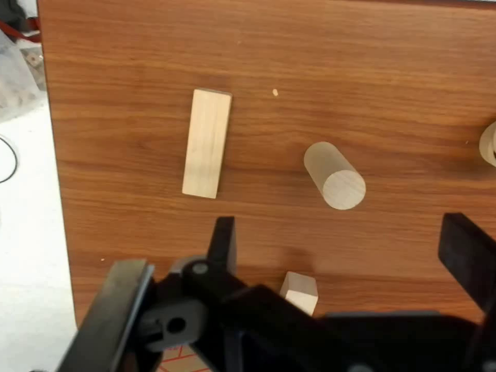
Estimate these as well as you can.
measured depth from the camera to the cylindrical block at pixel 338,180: 26.8 centimeters
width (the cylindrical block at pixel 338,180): 3.0 centimeters
